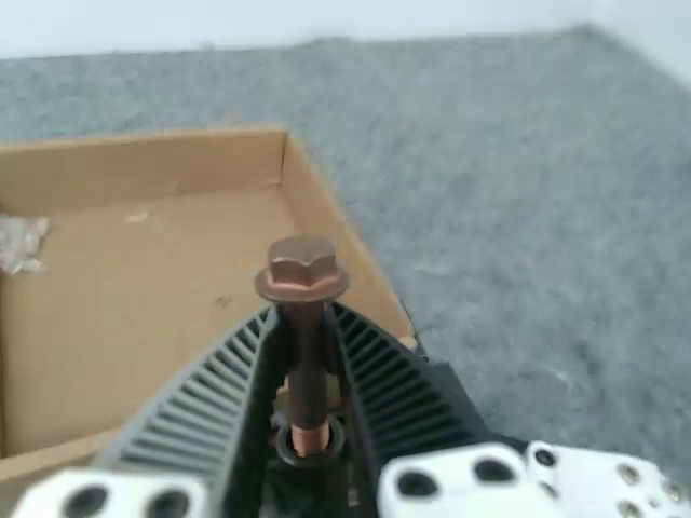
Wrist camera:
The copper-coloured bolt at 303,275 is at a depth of 109 mm.
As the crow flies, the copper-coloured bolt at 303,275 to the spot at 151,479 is 51 mm.
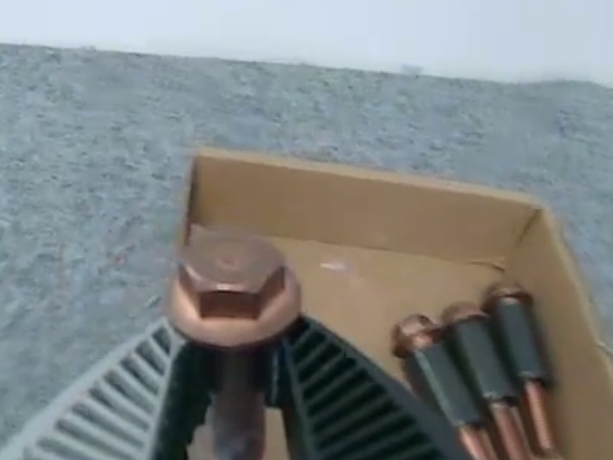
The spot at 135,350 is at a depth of 110 mm.
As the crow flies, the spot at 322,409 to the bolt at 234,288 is 23 mm.
